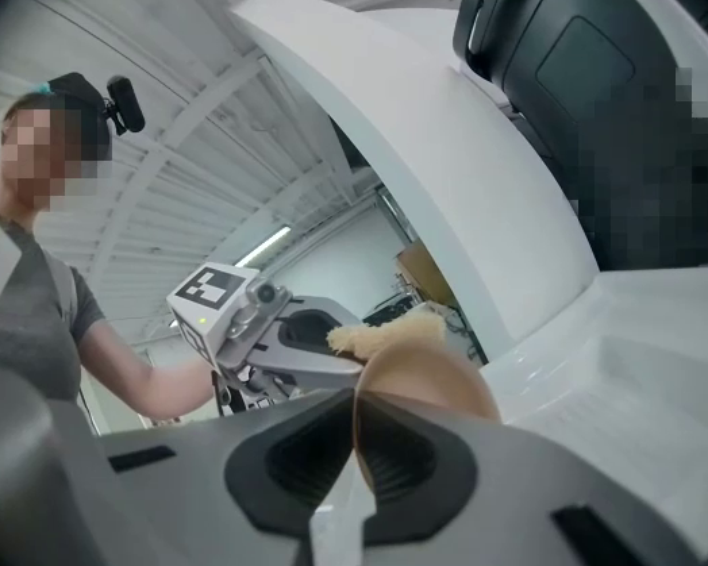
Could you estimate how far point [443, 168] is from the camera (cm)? 29.6cm
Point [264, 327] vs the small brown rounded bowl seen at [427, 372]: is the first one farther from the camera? yep
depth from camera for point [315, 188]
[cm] 309.1cm
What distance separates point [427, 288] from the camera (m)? 1.352m
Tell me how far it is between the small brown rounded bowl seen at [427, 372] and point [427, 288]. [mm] 1304mm
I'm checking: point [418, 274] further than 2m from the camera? nope
